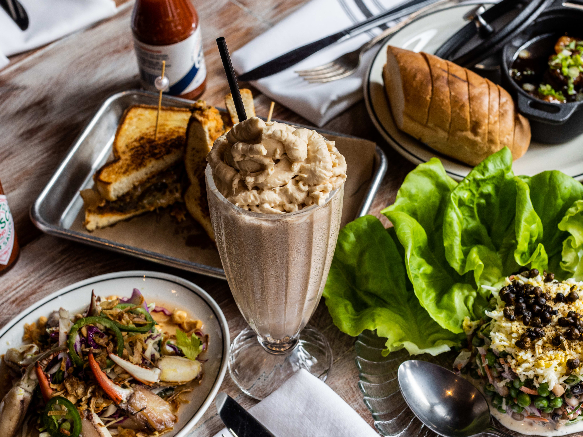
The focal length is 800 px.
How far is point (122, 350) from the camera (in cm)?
61.8
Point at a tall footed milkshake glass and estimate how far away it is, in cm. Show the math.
Position in the image: (275, 286)
Edge pixels: (273, 214), (277, 387)
Apparent size = √((277 - 273)² + (387 - 214)²) = 173 px
Physical size ≈ 12.5 cm
Distance = focal length × physical size / apparent size = 800 × 12.5 / 173 = 57.8 cm
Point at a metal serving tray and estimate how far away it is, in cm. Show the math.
Position in the image: (161, 224)
Edge pixels: (33, 203), (377, 186)
Apparent size = √((377 - 33)² + (203 - 186)²) = 344 px
Physical size ≈ 32.2 cm
Distance = focal length × physical size / apparent size = 800 × 32.2 / 344 = 74.9 cm
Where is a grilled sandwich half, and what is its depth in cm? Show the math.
Position in the image: (139, 166)
Edge pixels: (92, 229), (179, 108)
Apparent size = √((179 - 92)² + (229 - 108)²) = 149 px
Physical size ≈ 14.4 cm
Distance = focal length × physical size / apparent size = 800 × 14.4 / 149 = 77.3 cm
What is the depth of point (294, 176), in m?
0.52
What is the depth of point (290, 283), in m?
0.57
